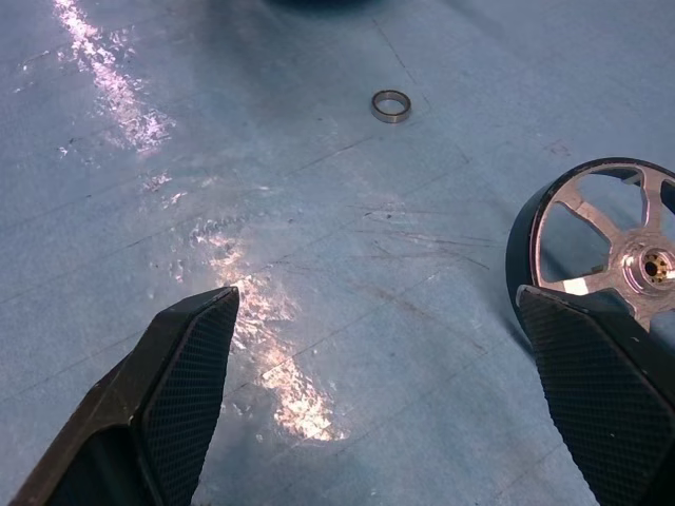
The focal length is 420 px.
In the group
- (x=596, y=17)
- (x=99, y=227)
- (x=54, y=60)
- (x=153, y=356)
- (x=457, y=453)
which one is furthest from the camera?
(x=596, y=17)

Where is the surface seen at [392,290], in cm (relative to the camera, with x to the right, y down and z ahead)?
(2.5, 1.5, 16.9)

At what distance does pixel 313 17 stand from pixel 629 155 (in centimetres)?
19.4

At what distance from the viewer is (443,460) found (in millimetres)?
140

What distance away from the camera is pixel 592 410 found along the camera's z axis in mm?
75

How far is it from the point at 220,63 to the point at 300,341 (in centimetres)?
16.3

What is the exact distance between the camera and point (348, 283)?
169 mm

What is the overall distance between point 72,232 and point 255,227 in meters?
0.076

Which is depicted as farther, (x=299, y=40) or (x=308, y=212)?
(x=299, y=40)

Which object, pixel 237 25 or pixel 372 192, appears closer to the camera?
pixel 372 192

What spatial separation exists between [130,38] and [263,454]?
0.230 m

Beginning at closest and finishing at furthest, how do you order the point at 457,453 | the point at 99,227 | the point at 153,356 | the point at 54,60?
1. the point at 153,356
2. the point at 457,453
3. the point at 99,227
4. the point at 54,60

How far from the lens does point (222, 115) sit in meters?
0.208

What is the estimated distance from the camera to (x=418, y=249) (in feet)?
0.584

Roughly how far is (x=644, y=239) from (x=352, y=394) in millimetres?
120

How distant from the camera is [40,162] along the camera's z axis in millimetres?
187

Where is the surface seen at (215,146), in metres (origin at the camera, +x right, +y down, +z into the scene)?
(-0.056, -0.051, 0.198)

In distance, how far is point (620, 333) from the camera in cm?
7.1

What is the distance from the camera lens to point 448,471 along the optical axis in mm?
139

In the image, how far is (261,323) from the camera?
0.159 m

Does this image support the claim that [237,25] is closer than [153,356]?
No

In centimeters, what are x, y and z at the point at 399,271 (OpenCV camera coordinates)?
(2.8, 0.8, 17.3)

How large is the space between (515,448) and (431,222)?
0.093m
